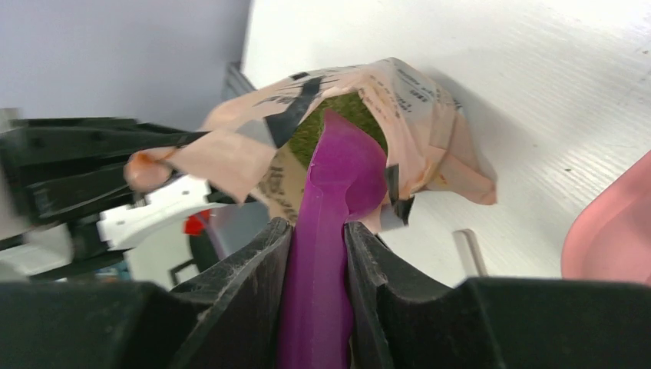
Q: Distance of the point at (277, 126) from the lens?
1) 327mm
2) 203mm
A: 2
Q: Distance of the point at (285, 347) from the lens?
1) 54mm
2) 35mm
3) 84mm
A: 3
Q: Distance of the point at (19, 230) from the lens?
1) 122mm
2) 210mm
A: 2
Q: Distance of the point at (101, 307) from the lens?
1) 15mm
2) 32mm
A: 2
